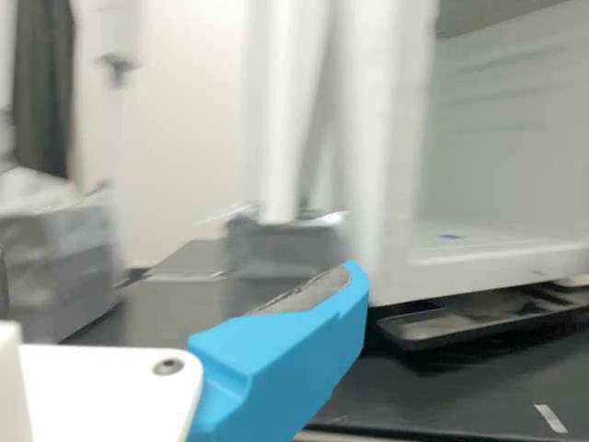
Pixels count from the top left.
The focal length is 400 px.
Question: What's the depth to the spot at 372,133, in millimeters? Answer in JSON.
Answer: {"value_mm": 315}

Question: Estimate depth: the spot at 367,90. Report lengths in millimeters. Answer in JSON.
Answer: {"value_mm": 319}

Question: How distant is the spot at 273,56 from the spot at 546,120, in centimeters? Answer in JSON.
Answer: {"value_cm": 36.4}

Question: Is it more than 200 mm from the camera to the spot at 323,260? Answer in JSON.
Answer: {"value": true}

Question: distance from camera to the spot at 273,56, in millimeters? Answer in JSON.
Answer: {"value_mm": 306}

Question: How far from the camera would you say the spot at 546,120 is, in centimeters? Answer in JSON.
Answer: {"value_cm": 48.7}

